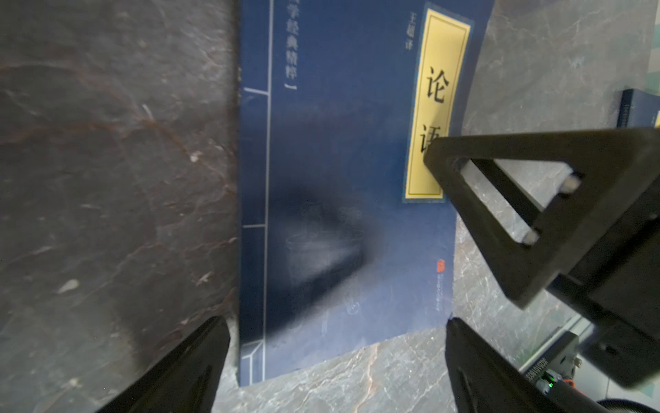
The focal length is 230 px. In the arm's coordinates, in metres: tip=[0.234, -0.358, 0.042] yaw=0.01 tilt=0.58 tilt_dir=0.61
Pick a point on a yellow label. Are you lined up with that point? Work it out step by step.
Yellow label: pixel (445, 33)
Going straight down, the gripper lands at: (308, 297)
Error right in the image ≈ 0.082 m
Error up in the image ≈ 0.130 m
Image right, in the arm's axes = (cos(yaw), sin(yaw)) = (cos(0.01), sin(0.01)) = (1.000, 0.010)
Image up, in the arm's axes = (-sin(yaw), cos(yaw)) = (-0.010, 1.000)
Move = error right × image right + error up × image up = 0.082 × (1.000, 0.010) + 0.130 × (-0.010, 1.000) = (0.081, 0.131) m
Target = tip + move = (0.234, -0.358) + (0.081, 0.131) = (0.315, -0.227) m
Length of the move = √(0.081² + 0.131²) = 0.154 m
Lined up (within 0.02 m)? 0.154 ≥ 0.02, so no
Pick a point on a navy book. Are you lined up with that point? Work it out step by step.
Navy book: pixel (356, 73)
Going straight down, the gripper lands at: (308, 297)
Error right in the image ≈ 0.023 m
Error up in the image ≈ 0.103 m
Image right, in the arm's axes = (cos(yaw), sin(yaw)) = (cos(0.01), sin(0.01)) = (1.000, 0.010)
Image up, in the arm's axes = (-sin(yaw), cos(yaw)) = (-0.010, 1.000)
Move = error right × image right + error up × image up = 0.023 × (1.000, 0.010) + 0.103 × (-0.010, 1.000) = (0.022, 0.103) m
Target = tip + move = (0.234, -0.358) + (0.022, 0.103) = (0.256, -0.255) m
Length of the move = √(0.022² + 0.103²) = 0.105 m
Lined up (within 0.02 m)? 0.105 ≥ 0.02, so no
